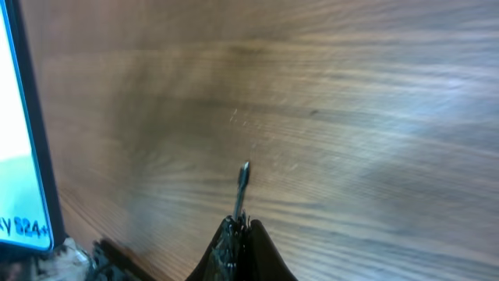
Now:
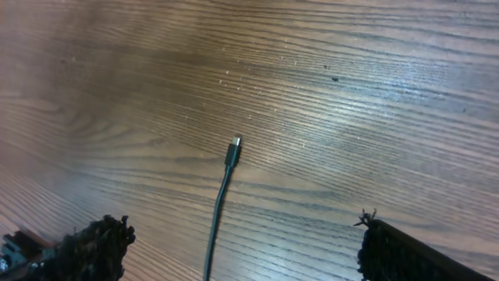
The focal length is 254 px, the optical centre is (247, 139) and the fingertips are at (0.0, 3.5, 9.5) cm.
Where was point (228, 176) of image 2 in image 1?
[241, 193]
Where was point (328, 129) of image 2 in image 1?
[312, 152]
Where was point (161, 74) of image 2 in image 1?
[189, 115]
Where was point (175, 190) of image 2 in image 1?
[206, 205]
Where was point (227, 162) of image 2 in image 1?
[239, 182]
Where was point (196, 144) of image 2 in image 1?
[218, 168]
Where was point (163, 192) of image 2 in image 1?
[197, 207]
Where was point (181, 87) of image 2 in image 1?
[204, 124]
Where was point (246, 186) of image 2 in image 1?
[255, 201]
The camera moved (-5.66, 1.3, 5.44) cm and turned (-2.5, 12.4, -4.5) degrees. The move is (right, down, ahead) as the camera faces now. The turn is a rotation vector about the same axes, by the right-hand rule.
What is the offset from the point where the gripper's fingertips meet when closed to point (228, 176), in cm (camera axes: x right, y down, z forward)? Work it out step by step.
Same point in image 1: (241, 193)
Lens distortion: small
Corrected for the turn = (241, 193) rotated by (2.5, -12.4, 4.5) degrees = (181, 180)
Shift in x = 181 - 228 = -47 px
Pixels from centre = 181 - 247 = -66 px
Depth = (focal length * move right - pixels from centre * move ahead) / shift = (254 * (-5.66) - (-66) * 5.44) / (-47) = (-1437.64 - (-359.04)) / (-47) = -1078.6 / (-47) = 22.9 cm
Right of the camera = (x - centre x) * depth / focal length = (228 - 247) * 22.9 / 254 = -1.7 cm
Down from the camera = (y - centre y) * depth / focal length = (176 - 139) * 22.9 / 254 = 3.3 cm
Offset = (right, down, depth) - fingertips = (-1.7, 3.3, 22.9) - (0.0, 3.5, 9.5) = (-1.7, -0.2, 13.4) cm
Would closing now pinch that exact spot? no
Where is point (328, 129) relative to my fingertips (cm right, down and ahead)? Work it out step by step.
Same point in image 1: (312, 152)
Lens distortion: small
Corrected for the turn = (312, 152) rotated by (2.5, -12.4, 4.5) degrees = (255, 143)
Shift in x = 255 - 328 = -73 px
Pixels from centre = 255 - 247 = 8 px
Depth = (focal length * move right - pixels from centre * move ahead) / shift = (254 * (-5.66) - 8 * 5.44) / (-73) = (-1437.64 - 43.52) / (-73) = -1481.16 / (-73) = 20.3 cm
Right of the camera = (x - centre x) * depth / focal length = (328 - 247) * 20.3 / 254 = 6.5 cm
Down from the camera = (y - centre y) * depth / focal length = (129 - 139) * 20.3 / 254 = -0.8 cm
Offset = (right, down, depth) - fingertips = (6.5, -0.8, 20.3) - (0.0, 3.5, 9.5) = (6.5, -4.3, 10.8) cm
Would closing now pinch that exact spot? no
